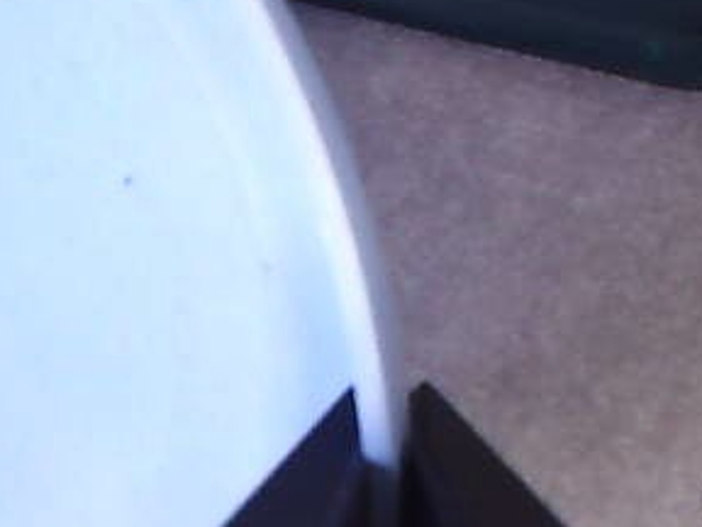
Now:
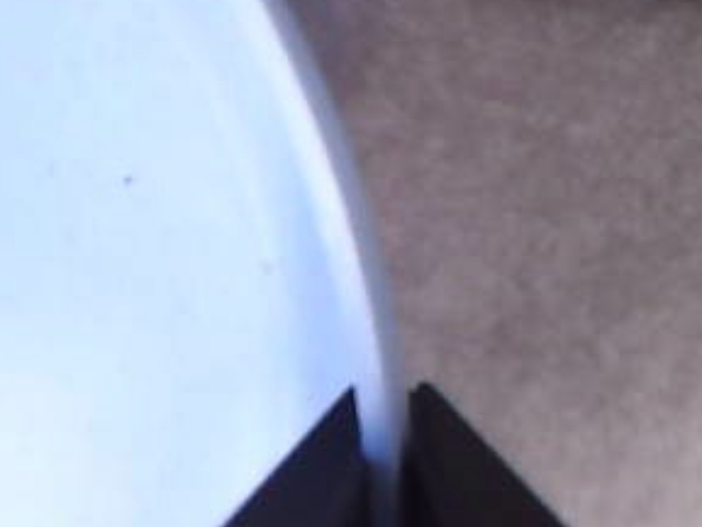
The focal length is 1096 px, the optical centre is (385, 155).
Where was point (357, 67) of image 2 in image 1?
[387, 137]
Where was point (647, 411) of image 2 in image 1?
[633, 453]
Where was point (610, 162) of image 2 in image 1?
[608, 230]
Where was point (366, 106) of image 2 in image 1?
[394, 173]
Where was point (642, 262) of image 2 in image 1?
[633, 320]
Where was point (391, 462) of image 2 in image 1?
on the gripper
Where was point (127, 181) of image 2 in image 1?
moved
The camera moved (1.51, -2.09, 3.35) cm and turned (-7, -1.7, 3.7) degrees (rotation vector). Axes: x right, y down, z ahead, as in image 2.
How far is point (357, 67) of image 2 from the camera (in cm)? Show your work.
Same point in image 1: (387, 137)
Lens distortion: small
Without the rotation = (387, 137) rotated by (7, 1.7, -3.7) degrees = (414, 1)
Shift in y = 1 - 67 = -66 px
Pixels from centre = 1 - 155 = -154 px
Depth = (focal length * move down - pixels from centre * move ahead) / shift = (1096 * (-2.09) - (-154) * 3.35) / (-66) = (-2290.64 - (-515.9)) / (-66) = -1774.74 / (-66) = 26.9 cm
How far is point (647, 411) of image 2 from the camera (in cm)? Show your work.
Same point in image 1: (633, 453)
Lens distortion: small
Without the rotation = (633, 453) rotated by (7, 1.7, -3.7) degrees = (675, 298)
Shift in y = 298 - 411 = -113 px
Pixels from centre = 298 - 155 = 143 px
Depth = (focal length * move down - pixels from centre * move ahead) / shift = (1096 * (-2.09) - 143 * 3.35) / (-113) = (-2290.64 - 479.05) / (-113) = -2769.69 / (-113) = 24.5 cm
